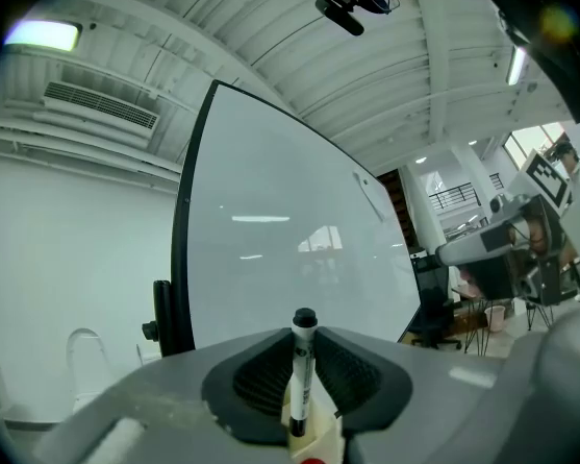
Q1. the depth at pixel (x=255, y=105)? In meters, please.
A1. 0.411m

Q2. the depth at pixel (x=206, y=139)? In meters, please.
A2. 0.262m

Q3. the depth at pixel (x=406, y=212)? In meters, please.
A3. 2.625m

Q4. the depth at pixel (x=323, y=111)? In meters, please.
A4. 1.481m

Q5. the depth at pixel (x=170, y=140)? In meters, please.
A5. 1.416m

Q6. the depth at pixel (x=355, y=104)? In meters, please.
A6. 1.412m

